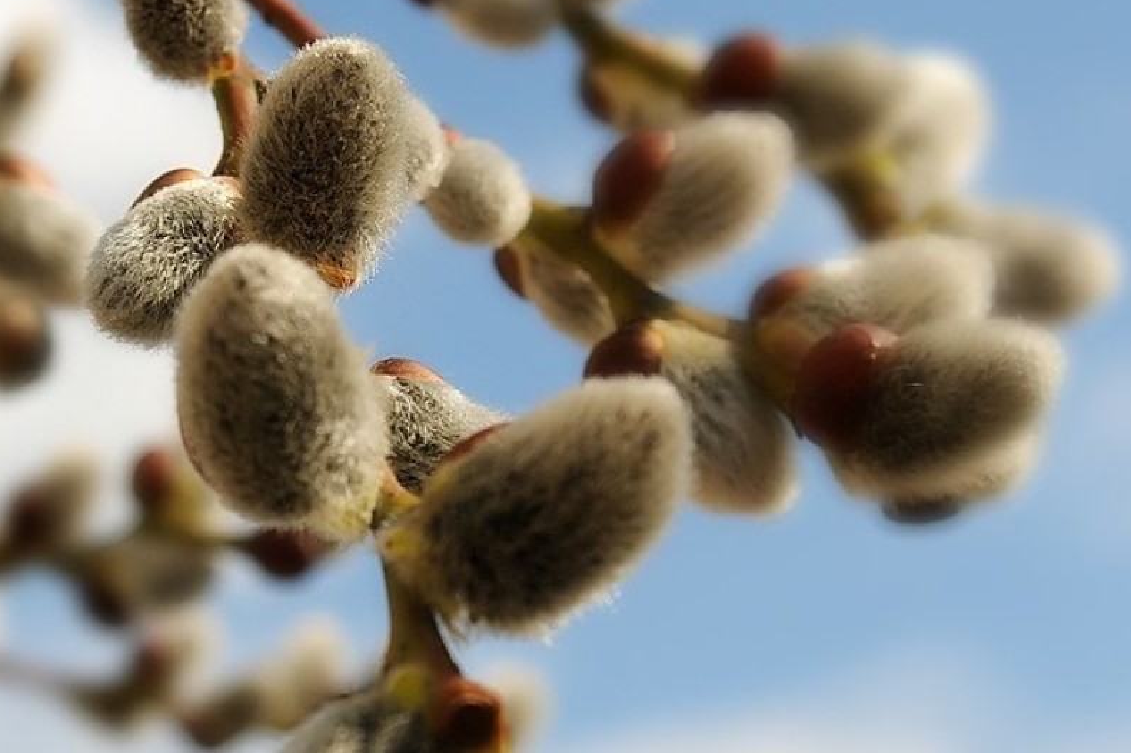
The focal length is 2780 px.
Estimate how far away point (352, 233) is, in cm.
16.5
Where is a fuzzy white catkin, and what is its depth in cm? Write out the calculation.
Location: (546, 507)
Endpoints: (421, 593), (684, 413)
Size in the image = sqrt((684 - 421)^2 + (593 - 413)^2) = 319 px
Physical size ≈ 1.8 cm
Distance from the camera = focal length * physical size / size in the image = 2780 * 1.8 / 319 = 15.7 cm
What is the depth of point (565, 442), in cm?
15.5
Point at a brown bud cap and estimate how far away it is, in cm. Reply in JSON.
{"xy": [838, 383], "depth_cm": 18.6}
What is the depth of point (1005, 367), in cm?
17.4
